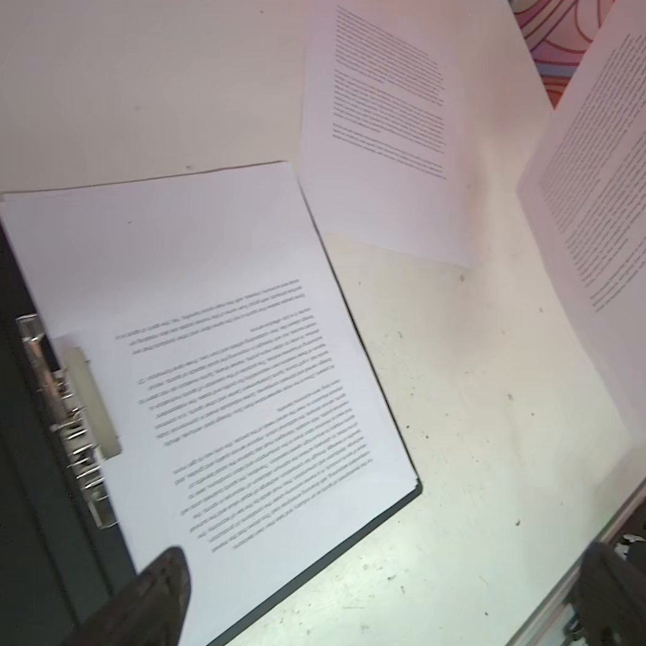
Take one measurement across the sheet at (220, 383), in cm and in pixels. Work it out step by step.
Real size ≈ 30.6 cm
Edge pixels: (139, 182), (297, 574)
Size in the image = √((297 - 139)² + (574 - 182)²) = 423 px
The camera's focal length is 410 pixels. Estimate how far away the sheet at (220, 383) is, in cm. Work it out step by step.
Distance = focal length × real size / size in the image = 410 × 30.6 / 423 = 29.7 cm
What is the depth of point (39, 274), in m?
0.273
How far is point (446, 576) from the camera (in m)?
0.374
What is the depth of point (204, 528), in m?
0.290
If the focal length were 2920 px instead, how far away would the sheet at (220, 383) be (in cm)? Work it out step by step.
Distance = focal length × real size / size in the image = 2920 × 30.6 / 423 = 211.2 cm
